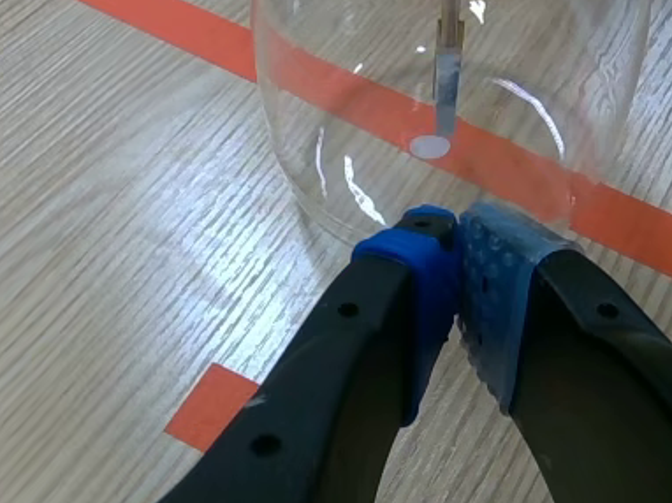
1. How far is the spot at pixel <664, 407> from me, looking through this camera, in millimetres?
Around 79 mm
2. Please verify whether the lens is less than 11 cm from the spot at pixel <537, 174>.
No
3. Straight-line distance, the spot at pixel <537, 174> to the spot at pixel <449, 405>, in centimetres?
Around 7.3 cm
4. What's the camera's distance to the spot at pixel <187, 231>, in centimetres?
Around 19.8 cm
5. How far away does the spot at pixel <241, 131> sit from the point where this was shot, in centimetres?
Around 21.4 cm
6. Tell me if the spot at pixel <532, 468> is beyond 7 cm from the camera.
Yes
